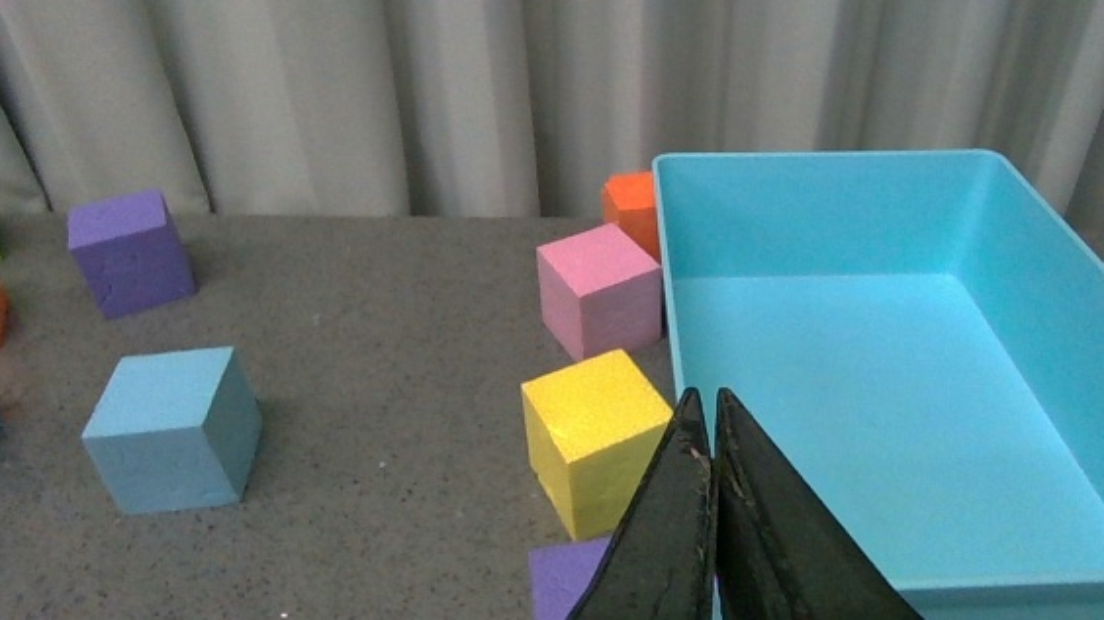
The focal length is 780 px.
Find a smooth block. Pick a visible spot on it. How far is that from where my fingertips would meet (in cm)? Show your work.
Where the fingertips would meet: at (685, 409), depth: about 10.0 cm
Smooth block: at (173, 431), depth: about 37.6 cm
Forward = object depth - fingertip depth = 37.6 - 10.0 = 27.6 cm
Right of the fingertips: about -22.7 cm
Down from the fingertips: about 7.3 cm
Distance = sqrt(forward^2 + right^2 + down^2) = sqrt(27.6^2 + (-22.7)^2 + 7.3^2) = 36.5 cm
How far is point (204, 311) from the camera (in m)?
0.553
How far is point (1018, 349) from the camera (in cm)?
49.7
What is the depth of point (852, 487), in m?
0.421
